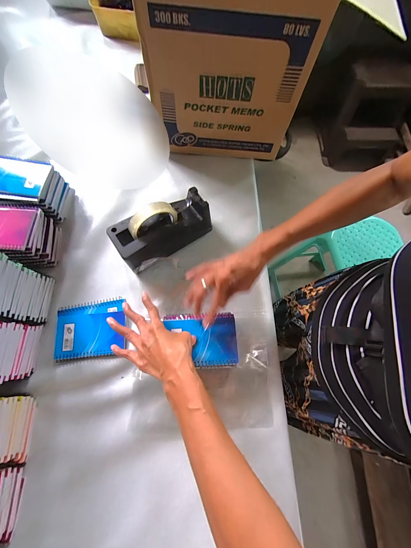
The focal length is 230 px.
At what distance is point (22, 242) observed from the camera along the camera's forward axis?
1.390 ft

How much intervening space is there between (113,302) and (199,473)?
0.34 m

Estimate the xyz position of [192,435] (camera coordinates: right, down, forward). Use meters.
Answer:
(-0.014, 0.177, 0.249)

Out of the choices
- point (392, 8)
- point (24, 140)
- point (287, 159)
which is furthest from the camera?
point (287, 159)

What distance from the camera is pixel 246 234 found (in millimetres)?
546

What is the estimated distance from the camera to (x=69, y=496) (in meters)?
0.36

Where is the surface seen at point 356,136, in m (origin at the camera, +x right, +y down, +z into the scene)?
(1.045, -0.940, 1.589)

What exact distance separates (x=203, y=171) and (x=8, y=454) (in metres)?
0.76

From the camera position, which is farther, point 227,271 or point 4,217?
point 4,217

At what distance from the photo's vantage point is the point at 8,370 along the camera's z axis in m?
0.37

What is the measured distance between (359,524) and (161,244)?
1688 mm

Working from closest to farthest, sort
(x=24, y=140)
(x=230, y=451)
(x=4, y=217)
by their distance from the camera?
(x=230, y=451) < (x=4, y=217) < (x=24, y=140)

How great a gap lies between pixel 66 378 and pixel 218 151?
0.61m

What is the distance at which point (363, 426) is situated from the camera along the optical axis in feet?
0.99

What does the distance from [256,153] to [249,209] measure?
15.2 cm

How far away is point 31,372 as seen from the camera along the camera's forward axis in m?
0.43

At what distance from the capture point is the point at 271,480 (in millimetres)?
379

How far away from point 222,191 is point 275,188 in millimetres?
1237

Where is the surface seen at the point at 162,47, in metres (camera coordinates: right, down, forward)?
(-0.072, -0.382, 0.396)

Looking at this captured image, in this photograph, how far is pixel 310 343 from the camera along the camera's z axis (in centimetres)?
39.1

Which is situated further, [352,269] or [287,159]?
[287,159]

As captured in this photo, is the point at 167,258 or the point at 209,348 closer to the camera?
the point at 209,348

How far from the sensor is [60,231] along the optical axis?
52.8 cm
